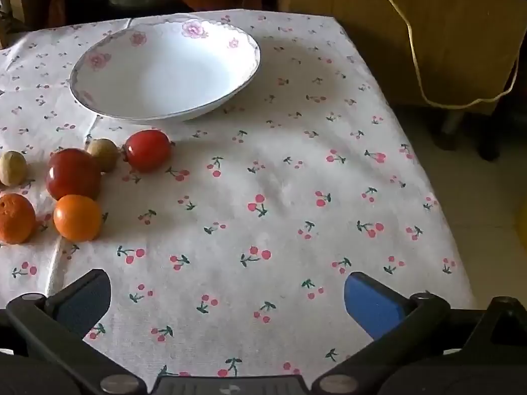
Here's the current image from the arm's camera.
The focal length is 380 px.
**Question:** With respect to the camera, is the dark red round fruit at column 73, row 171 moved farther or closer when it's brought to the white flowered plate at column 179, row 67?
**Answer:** farther

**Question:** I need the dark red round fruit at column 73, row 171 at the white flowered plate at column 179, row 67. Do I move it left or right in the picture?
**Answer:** right

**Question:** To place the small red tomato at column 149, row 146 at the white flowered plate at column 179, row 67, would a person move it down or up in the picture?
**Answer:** up

